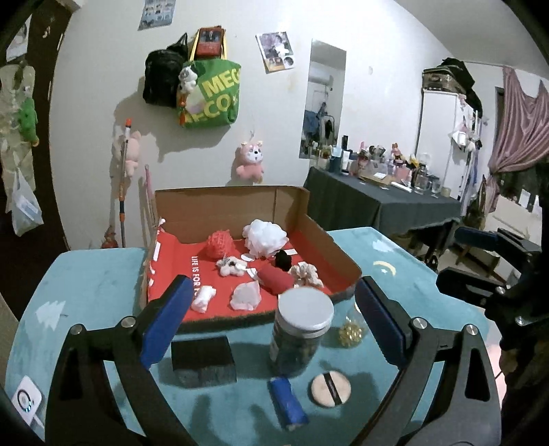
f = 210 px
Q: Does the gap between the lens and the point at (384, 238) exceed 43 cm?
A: Yes.
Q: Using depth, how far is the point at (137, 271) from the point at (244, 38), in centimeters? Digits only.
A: 130.1
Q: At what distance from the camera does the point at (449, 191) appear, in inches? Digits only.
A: 51.2
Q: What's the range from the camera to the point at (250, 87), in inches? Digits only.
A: 42.1
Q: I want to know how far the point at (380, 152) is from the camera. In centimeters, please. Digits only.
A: 139.4
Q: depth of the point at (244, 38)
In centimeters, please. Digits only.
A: 91.1
